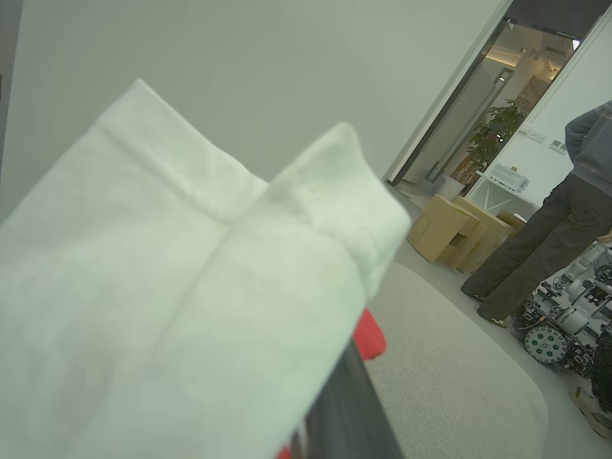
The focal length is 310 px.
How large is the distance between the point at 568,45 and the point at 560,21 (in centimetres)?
27.9

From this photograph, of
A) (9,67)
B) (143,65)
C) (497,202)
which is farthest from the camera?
(497,202)

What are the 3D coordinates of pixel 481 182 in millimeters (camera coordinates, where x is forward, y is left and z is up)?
(3233, -1736, 471)

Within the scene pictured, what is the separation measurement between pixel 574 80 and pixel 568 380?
2.473 m

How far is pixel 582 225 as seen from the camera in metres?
1.812

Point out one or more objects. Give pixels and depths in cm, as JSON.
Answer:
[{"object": "person", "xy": [575, 210], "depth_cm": 184.5}]

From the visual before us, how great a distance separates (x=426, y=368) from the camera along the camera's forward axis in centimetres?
61.2

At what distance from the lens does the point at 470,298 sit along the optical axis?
2272 millimetres

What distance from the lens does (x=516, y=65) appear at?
11.965ft

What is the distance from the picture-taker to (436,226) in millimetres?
2388

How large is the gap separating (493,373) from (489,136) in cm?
378.7

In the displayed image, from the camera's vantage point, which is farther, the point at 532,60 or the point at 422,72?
the point at 532,60

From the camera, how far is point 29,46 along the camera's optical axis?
37.2 cm

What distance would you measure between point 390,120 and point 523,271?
1.653 meters

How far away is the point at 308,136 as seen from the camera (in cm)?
75.3

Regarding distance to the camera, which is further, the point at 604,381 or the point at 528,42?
the point at 528,42

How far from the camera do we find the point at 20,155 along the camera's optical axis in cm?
43.8

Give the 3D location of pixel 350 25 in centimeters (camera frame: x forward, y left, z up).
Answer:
(62.6, -8.8, 40.6)
